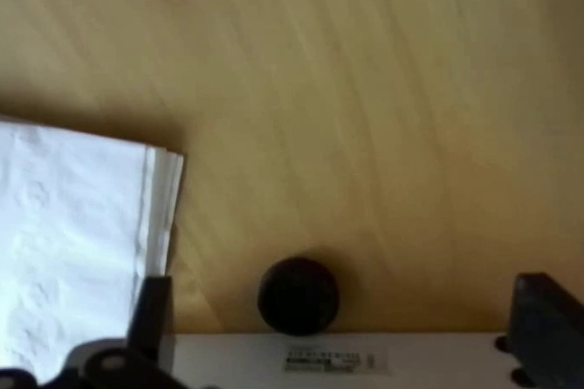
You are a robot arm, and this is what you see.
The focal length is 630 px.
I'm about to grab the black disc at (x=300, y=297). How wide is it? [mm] 31 mm
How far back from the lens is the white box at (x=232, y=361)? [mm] 241 mm
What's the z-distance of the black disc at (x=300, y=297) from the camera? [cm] 23.5 cm
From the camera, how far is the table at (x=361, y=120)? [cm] 21.1 cm
